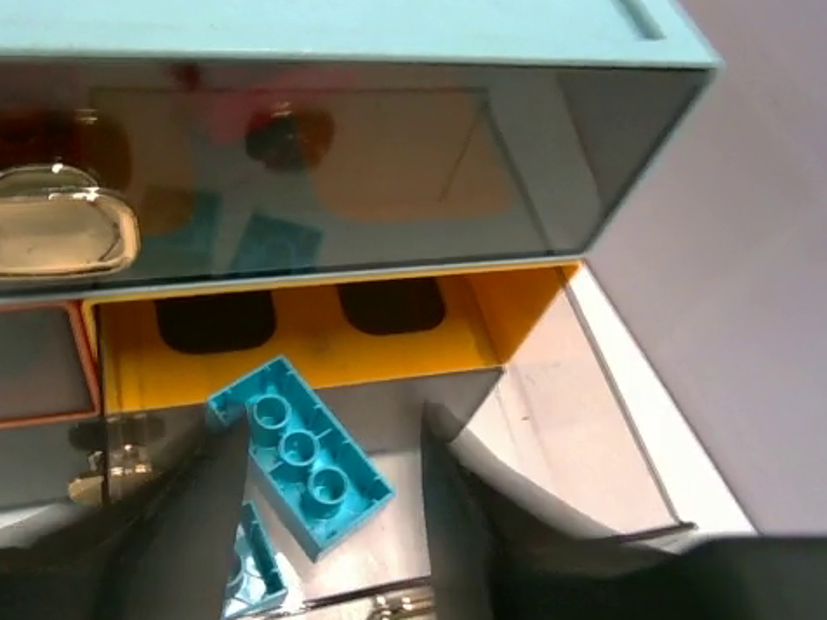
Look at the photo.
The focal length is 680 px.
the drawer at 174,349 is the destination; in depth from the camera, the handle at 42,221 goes farther
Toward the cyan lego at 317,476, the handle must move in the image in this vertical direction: down.
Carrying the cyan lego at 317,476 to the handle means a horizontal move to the left in the frame.
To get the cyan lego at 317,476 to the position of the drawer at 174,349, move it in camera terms 2 inches to the left, 2 inches up and 1 inch forward.
